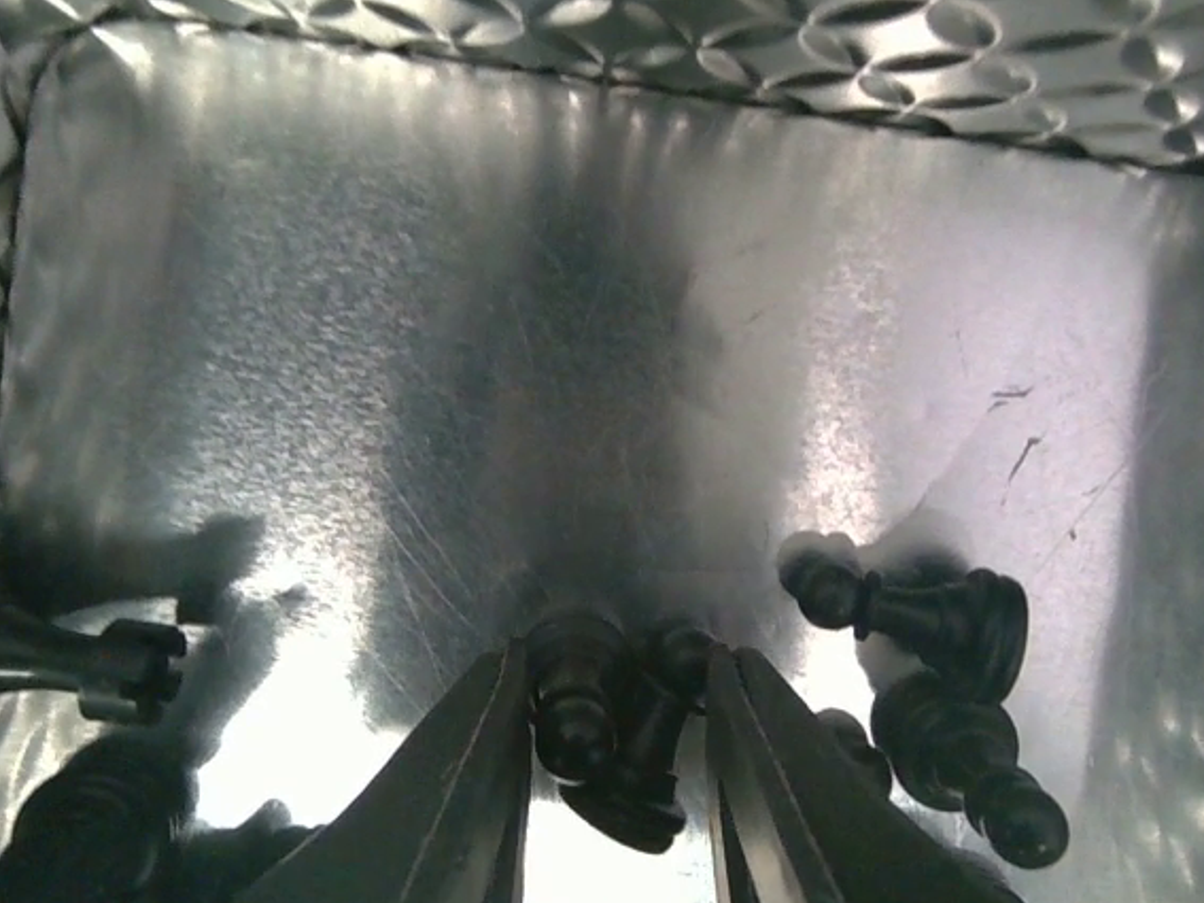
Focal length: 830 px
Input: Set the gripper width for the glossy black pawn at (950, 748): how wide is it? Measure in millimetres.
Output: 13 millimetres
